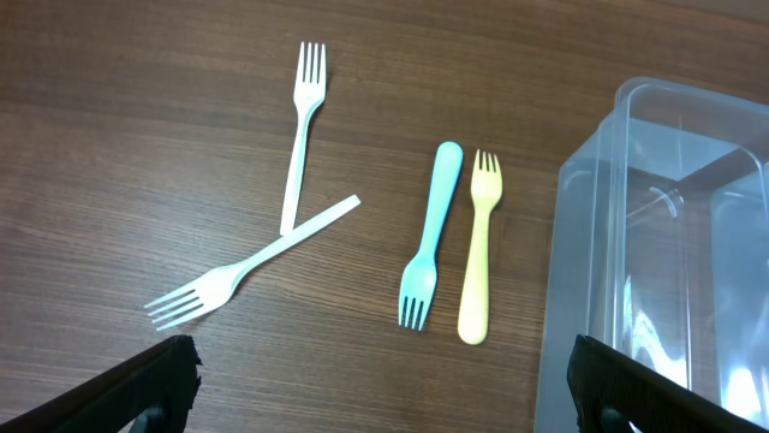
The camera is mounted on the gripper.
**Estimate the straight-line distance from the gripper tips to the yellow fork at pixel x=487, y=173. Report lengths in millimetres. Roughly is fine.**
254

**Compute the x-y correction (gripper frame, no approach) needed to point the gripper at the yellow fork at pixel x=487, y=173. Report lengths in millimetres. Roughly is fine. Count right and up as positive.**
85, -38

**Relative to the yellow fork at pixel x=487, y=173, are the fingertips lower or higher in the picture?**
lower

